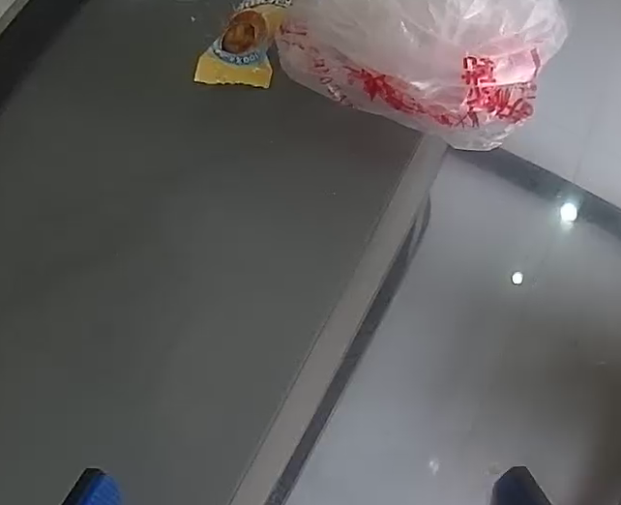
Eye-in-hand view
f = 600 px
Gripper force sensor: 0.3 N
<question>Find the depth of the surface at x=359, y=492. (in cm)</question>
<answer>64.8</answer>
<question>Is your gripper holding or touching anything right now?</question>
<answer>No, the gripper is open and isn't holding or touching anything.</answer>
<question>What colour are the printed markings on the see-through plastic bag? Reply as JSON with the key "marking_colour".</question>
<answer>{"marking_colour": "red"}</answer>
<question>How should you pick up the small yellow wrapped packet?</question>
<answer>Pinch it gently, without crushing it.</answer>
<question>Please report the distance between the lens and the surface at x=429, y=70. (in cm)</question>
<answer>25.0</answer>
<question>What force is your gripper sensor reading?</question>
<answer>The gripper force sensor is reading 0.3 N.</answer>
